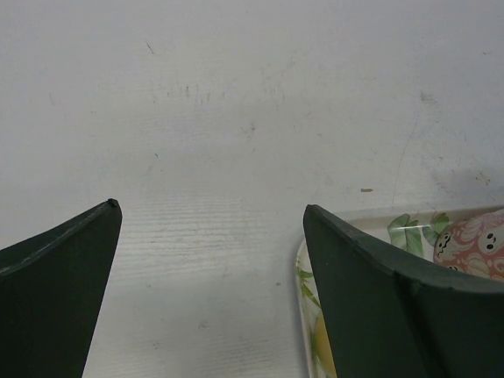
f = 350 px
how far forward must the claw go to be level with the tray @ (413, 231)
A: 2.2 centimetres B: 15.1 centimetres C: 4.1 centimetres D: 7.9 centimetres
D
What's the left-right separation from the fingertips to the tray?
A: 18.1 centimetres to the right B: 18.1 centimetres to the left
A
